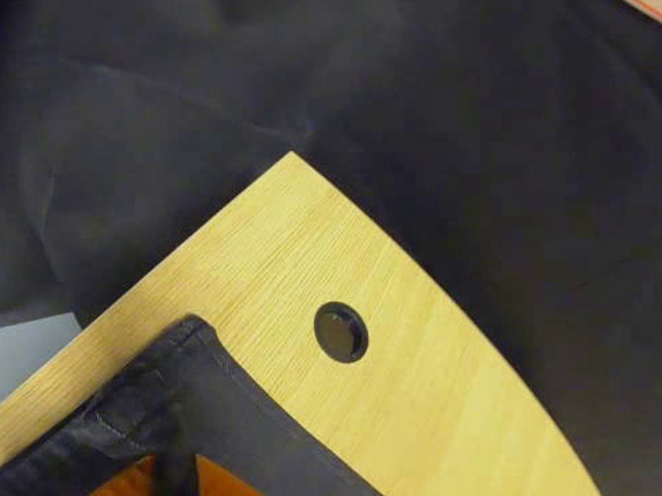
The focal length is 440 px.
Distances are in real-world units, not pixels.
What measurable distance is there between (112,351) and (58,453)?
0.272 ft

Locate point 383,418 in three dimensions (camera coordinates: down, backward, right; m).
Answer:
(0.156, -0.336, 0.053)

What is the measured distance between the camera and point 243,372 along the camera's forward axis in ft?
0.909

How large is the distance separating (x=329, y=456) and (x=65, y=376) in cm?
19.8

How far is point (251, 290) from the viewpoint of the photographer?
0.326 metres

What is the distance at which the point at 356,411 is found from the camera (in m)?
0.323

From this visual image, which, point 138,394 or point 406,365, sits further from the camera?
point 406,365

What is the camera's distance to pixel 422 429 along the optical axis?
35.5cm

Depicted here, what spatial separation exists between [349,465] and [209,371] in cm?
14.2

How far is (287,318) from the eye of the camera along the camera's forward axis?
1.087 feet

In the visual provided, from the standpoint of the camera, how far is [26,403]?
18.7 cm

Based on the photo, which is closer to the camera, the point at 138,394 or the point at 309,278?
the point at 138,394

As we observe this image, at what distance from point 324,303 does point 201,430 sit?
0.161 metres

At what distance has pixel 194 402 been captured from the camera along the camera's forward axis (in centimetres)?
24.3

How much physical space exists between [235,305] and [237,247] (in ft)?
0.189

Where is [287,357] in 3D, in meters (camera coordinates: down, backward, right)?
(0.092, -0.312, -0.029)

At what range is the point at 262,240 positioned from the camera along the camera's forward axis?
0.358 metres

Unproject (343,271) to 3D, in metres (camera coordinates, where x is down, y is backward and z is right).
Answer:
(0.024, -0.390, 0.011)

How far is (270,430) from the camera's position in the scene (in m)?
0.268

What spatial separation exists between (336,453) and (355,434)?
0.083 ft
